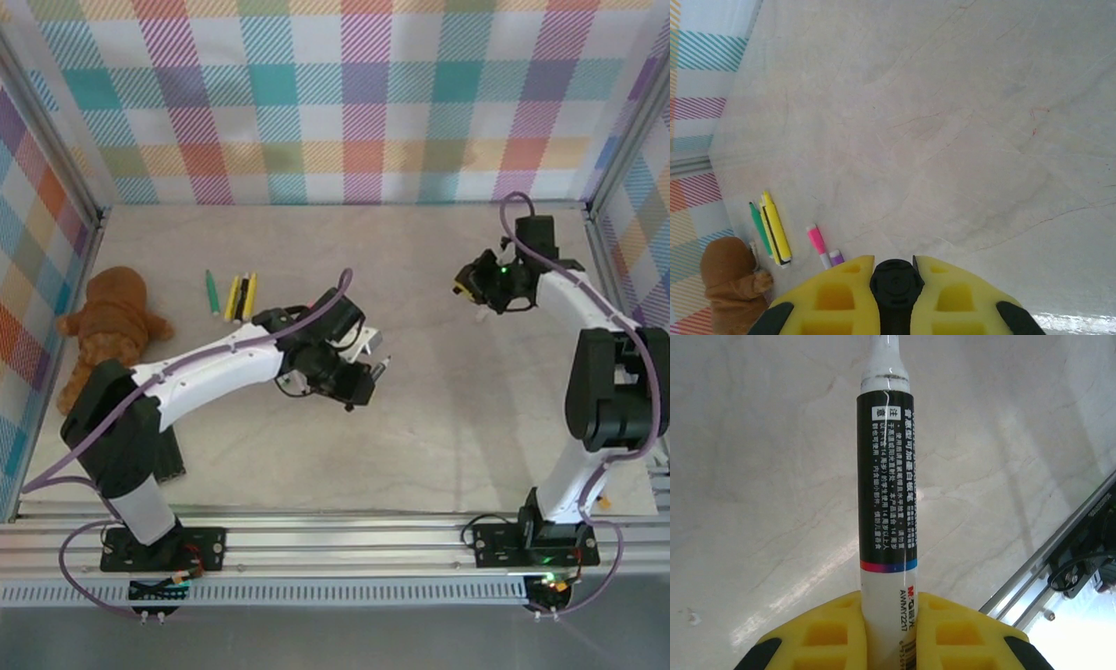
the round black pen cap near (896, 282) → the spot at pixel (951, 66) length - 15.3 cm.
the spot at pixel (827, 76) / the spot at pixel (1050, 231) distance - 24.2 cm.
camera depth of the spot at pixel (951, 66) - 18.2 cm.
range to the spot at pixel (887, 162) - 24.6 cm.
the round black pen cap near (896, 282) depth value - 7.2 cm.
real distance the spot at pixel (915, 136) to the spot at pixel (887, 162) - 4.2 cm.
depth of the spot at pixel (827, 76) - 28.3 cm.
